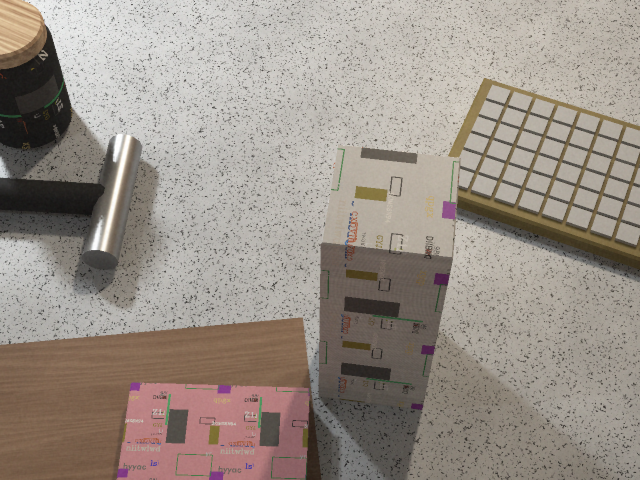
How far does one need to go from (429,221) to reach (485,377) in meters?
0.199

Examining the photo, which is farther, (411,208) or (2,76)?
(2,76)

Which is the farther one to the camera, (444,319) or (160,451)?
(444,319)

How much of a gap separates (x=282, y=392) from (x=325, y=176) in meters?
0.203

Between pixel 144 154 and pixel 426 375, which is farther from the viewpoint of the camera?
pixel 144 154

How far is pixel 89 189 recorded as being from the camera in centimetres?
80.0

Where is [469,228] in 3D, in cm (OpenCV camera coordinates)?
(11.6, -0.9, 81.3)

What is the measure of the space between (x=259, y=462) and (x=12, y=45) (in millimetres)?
353

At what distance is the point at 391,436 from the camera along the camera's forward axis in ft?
2.345

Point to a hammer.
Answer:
(87, 200)

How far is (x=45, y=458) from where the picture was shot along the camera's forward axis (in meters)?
0.703

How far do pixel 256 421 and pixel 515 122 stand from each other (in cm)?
33.2

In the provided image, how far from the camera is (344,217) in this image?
583 millimetres

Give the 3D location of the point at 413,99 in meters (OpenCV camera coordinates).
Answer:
(0.079, -0.119, 0.888)

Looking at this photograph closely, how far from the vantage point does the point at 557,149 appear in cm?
83.6

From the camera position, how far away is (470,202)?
0.811m

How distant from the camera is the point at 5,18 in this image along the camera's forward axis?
787 mm

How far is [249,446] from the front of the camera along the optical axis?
690 mm
